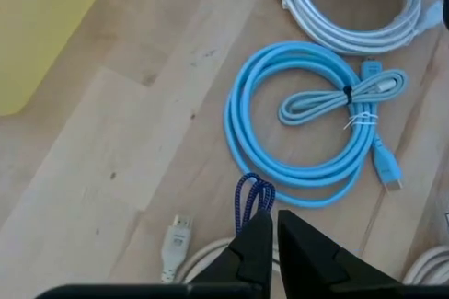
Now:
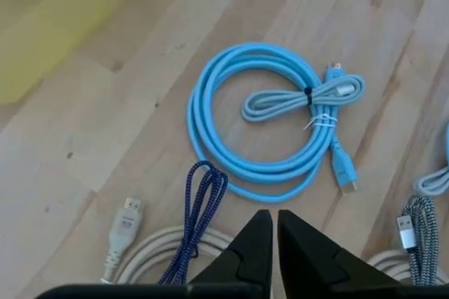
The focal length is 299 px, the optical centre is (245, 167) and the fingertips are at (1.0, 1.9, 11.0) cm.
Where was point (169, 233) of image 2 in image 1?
[219, 246]
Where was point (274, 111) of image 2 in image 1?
[313, 113]
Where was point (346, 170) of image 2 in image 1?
[390, 168]
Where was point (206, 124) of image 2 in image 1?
[246, 132]
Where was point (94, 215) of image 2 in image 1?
[143, 235]
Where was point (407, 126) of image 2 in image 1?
[448, 116]
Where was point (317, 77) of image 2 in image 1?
[355, 75]
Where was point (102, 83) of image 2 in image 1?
[136, 97]
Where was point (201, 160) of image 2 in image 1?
[247, 172]
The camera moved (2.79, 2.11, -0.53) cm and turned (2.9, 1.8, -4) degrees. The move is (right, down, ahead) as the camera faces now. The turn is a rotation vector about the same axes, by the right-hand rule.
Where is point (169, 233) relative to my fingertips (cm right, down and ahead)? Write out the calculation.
Same point in image 1: (219, 246)
Lens distortion: small
Corrected for the turn = (219, 246) rotated by (-2.9, -1.8, 4) degrees = (203, 260)
Disparity in x = 203 - 169 = 34 px
Pixels from centre = 203 - 245 = -42 px
Depth = (focal length * move right - pixels from centre * move ahead) / disparity = (299 * 2.79 - (-42) * (-0.53)) / 34 = (834.21 - 22.26) / 34 = 811.95 / 34 = 23.9 cm
Right of the camera = (x - centre x) * depth / focal length = (169 - 245) * 23.9 / 299 = -6.1 cm
Down from the camera = (y - centre y) * depth / focal length = (233 - 167) * 23.9 / 299 = 5.3 cm
From the fingertips = (right, down, depth) - fingertips = (-6.1, 5.3, 23.9) - (1.0, 1.9, 11.0) = (-7.1, 3.4, 12.9) cm
Between the fingers? no
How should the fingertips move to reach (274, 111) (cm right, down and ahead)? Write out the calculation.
Same point in image 1: (313, 113)
Lens distortion: small
Corrected for the turn = (313, 113) rotated by (-2.9, -1.8, 4) degrees = (306, 133)
Disparity in x = 306 - 274 = 32 px
Pixels from centre = 306 - 245 = 61 px
Depth = (focal length * move right - pixels from centre * move ahead) / disparity = (299 * 2.79 - 61 * (-0.53)) / 32 = (834.21 - (-32.33)) / 32 = 866.54 / 32 = 27.1 cm
Right of the camera = (x - centre x) * depth / focal length = (274 - 245) * 27.1 / 299 = 2.6 cm
Down from the camera = (y - centre y) * depth / focal length = (111 - 167) * 27.1 / 299 = -5.1 cm
From the fingertips = (right, down, depth) - fingertips = (2.6, -5.1, 27.1) - (1.0, 1.9, 11.0) = (1.6, -7.0, 16.1) cm
Between the fingers? no
